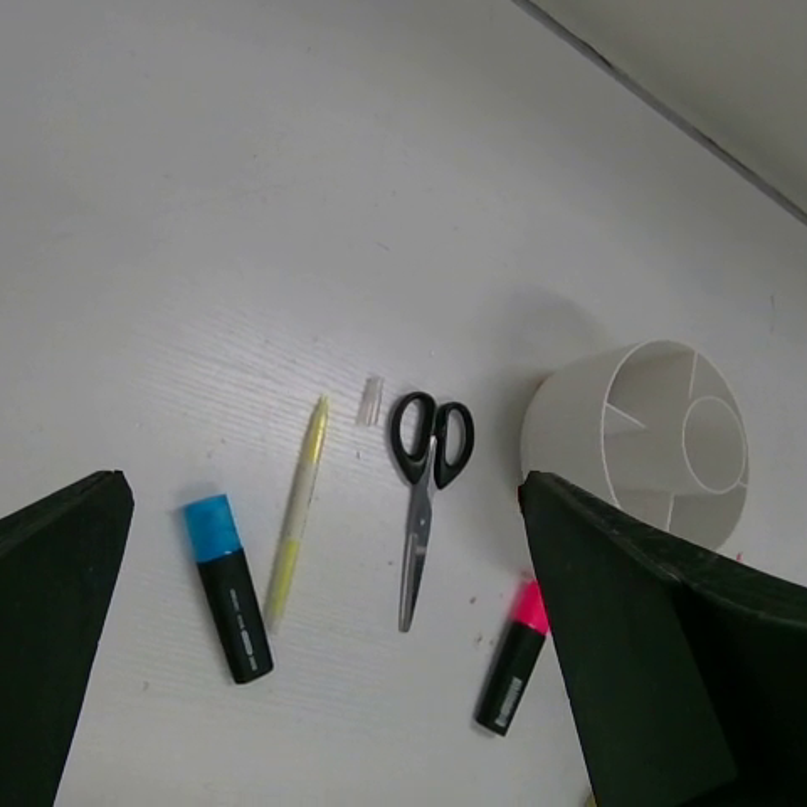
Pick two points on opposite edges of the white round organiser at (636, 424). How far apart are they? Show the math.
Physical size: about 14.0 cm
Edges: (542, 384), (747, 467)
Size in pixels = sqrt((747 - 542)^2 + (467 - 384)^2) = 221 px
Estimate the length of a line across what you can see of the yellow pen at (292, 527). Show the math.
Physical size: about 14.4 cm
Edges: (269, 629), (323, 396)
Size in pixels = sqrt((323 - 269)^2 + (629 - 396)^2) = 239 px
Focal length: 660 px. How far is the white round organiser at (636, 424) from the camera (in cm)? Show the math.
Depth = focal length * physical size / size in pixels = 660 * 14.0 / 221 = 41.8 cm
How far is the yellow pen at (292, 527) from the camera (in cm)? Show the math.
Depth = focal length * physical size / size in pixels = 660 * 14.4 / 239 = 39.8 cm
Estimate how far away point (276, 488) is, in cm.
39.9
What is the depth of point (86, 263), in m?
0.37
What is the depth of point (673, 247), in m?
0.60
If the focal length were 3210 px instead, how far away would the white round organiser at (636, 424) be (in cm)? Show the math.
Depth = focal length * physical size / size in pixels = 3210 * 14.0 / 221 = 203.3 cm
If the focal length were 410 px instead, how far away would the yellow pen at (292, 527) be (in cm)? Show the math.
Depth = focal length * physical size / size in pixels = 410 * 14.4 / 239 = 24.7 cm
